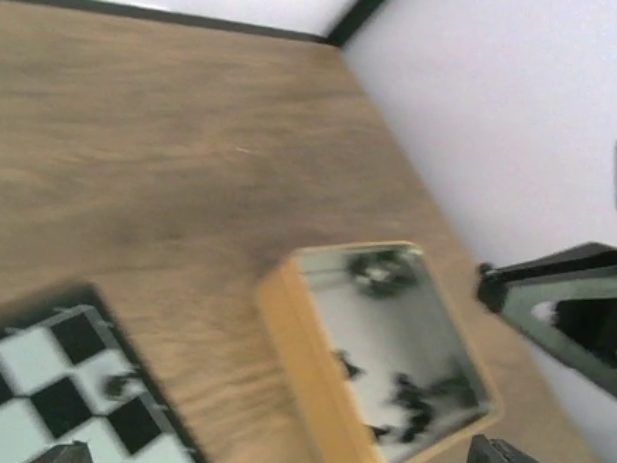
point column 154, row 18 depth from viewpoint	0.61m
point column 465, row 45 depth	0.77m
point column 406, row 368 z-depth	0.53m
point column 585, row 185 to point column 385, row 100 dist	0.31m
